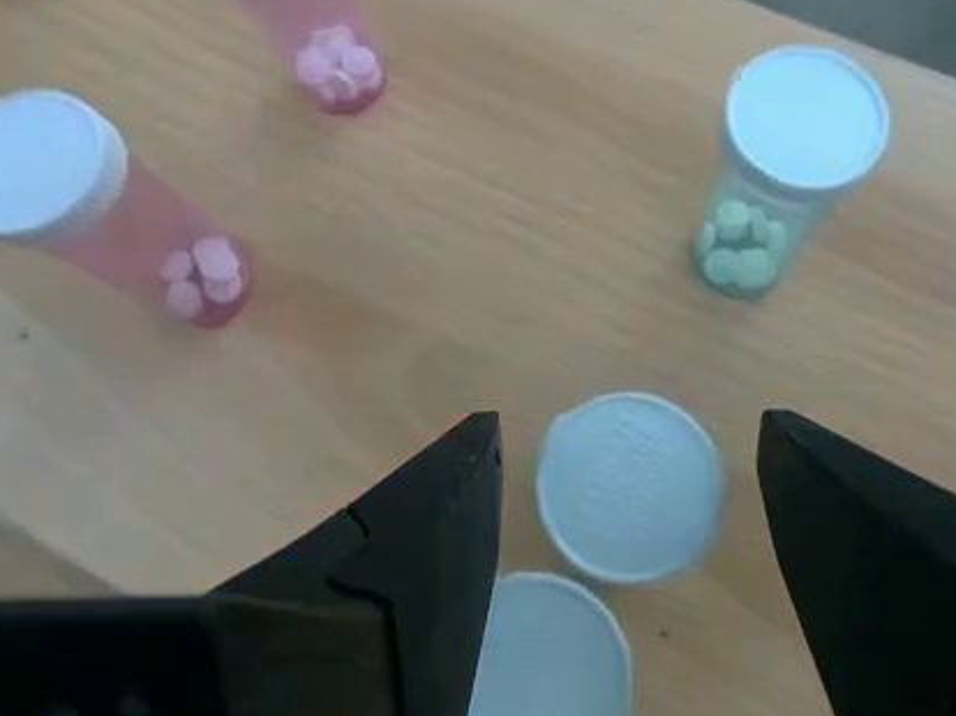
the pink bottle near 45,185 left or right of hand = Left.
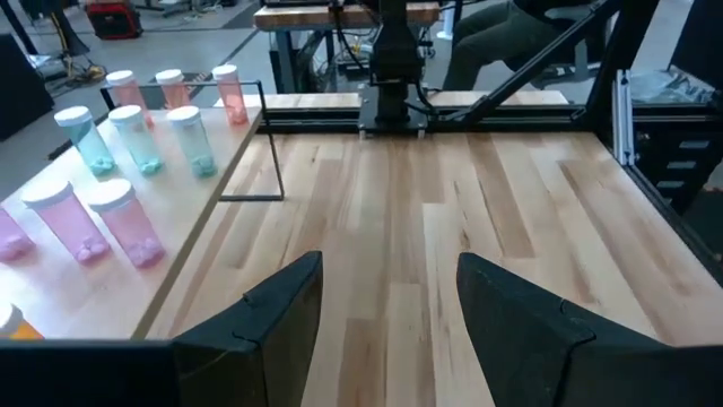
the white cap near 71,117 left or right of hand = Left.
